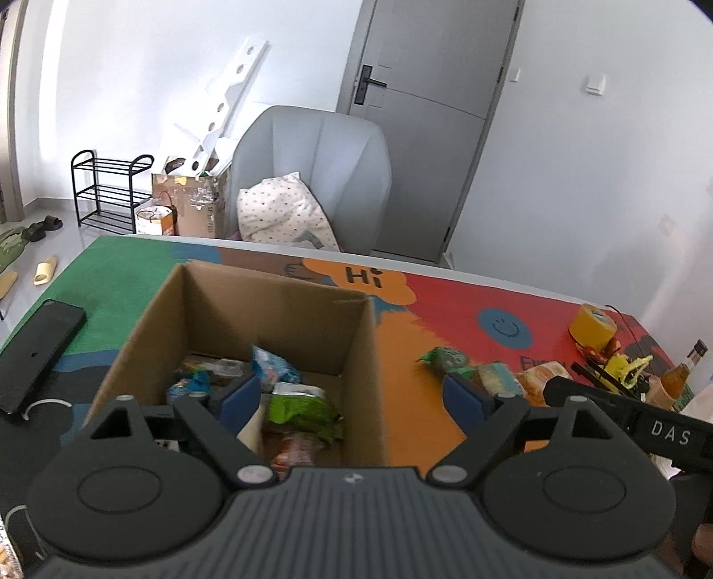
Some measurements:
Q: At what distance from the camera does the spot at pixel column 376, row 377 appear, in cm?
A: 19.4 cm
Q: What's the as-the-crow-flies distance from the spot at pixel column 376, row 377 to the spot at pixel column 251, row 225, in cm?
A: 76.9 cm
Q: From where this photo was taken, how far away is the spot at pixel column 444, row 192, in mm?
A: 1910 mm
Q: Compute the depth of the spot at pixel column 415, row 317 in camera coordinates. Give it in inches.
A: 16.8 in
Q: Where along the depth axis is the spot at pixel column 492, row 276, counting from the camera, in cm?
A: 153.7 cm
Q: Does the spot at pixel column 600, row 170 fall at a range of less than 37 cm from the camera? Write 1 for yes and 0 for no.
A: 0
